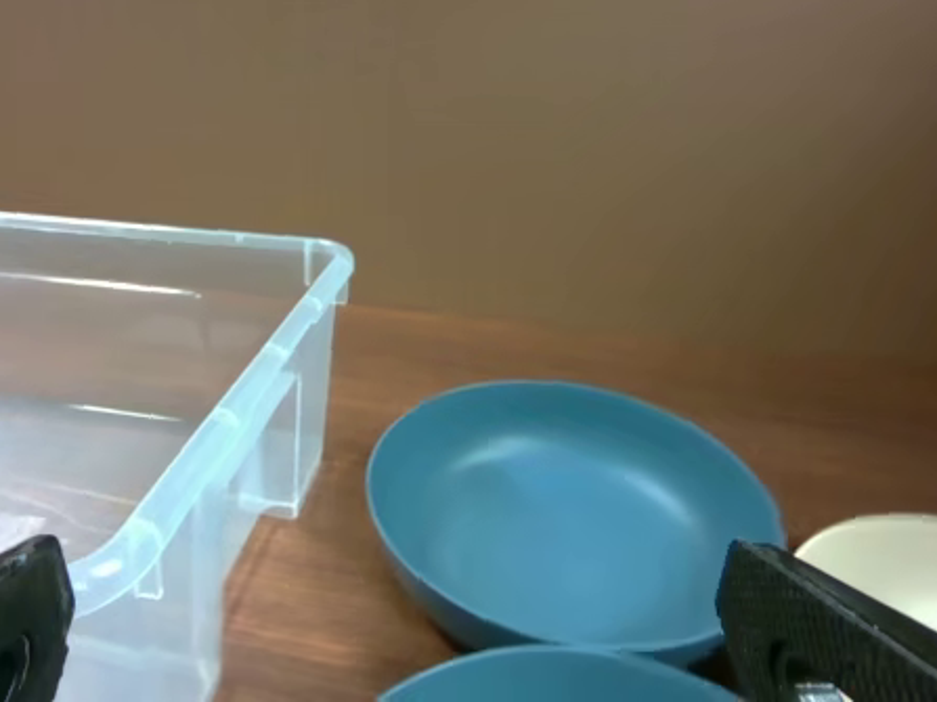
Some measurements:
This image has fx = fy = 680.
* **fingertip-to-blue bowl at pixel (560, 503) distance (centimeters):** 32.6
